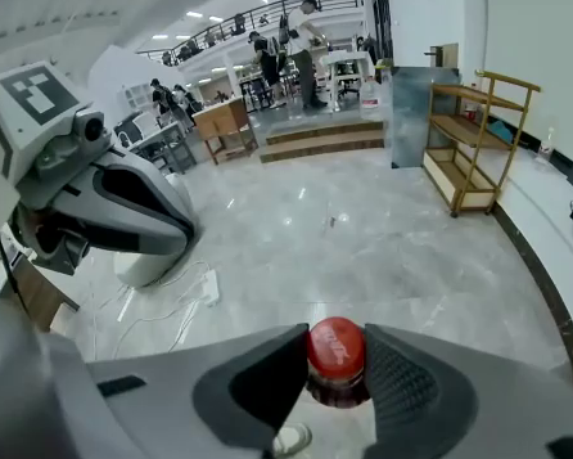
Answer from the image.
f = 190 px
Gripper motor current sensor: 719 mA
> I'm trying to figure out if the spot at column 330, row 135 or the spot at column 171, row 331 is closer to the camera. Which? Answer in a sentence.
The spot at column 171, row 331 is closer.
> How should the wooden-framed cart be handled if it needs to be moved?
Push it slowly and steadily by its frame so that it does not tip over.
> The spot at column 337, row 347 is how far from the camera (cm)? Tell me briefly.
Roughly 9.6 centimeters from the viewpoint.
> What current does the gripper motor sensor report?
719 mA
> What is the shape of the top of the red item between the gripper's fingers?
Round, like a disc
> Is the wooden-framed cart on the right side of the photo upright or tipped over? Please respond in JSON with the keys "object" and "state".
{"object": "wooden-framed cart", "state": "upright"}
